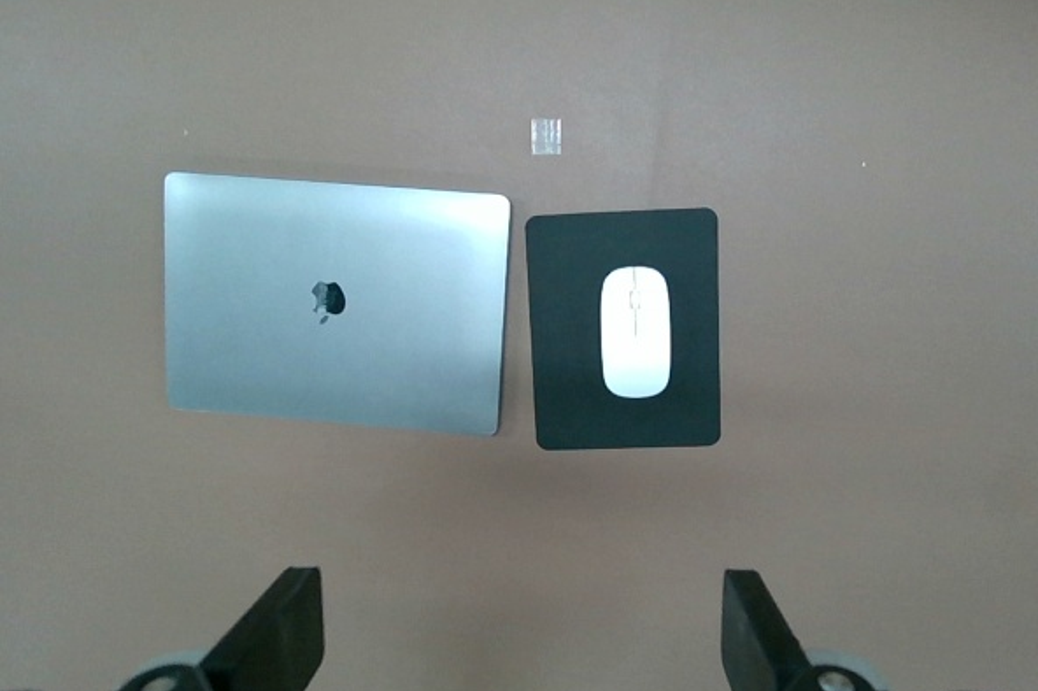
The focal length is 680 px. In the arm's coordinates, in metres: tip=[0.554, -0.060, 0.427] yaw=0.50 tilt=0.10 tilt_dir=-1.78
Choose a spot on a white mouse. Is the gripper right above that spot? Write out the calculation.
White mouse: pixel (633, 293)
Where the gripper would land: (588, 317)
Offset right in the picture ≈ 0.040 m
Offset up in the picture ≈ 0.020 m
Picture right, in the arm's axes = (cos(yaw), sin(yaw)) = (cos(0.50), sin(0.50)) = (0.878, 0.479)
Picture up, in the arm's axes = (-sin(yaw), cos(yaw)) = (-0.479, 0.878)
Move = offset right × picture right + offset up × picture up = 0.040 × (0.878, 0.479) + 0.020 × (-0.479, 0.878) = (0.026, 0.037) m
Target = tip + move = (0.554, -0.060) + (0.026, 0.037) = (0.580, -0.023) m
Distance to move = √(0.026² + 0.037²) = 0.045 m
Lined up (within 0.02 m)? 0.045 ≥ 0.02, so no
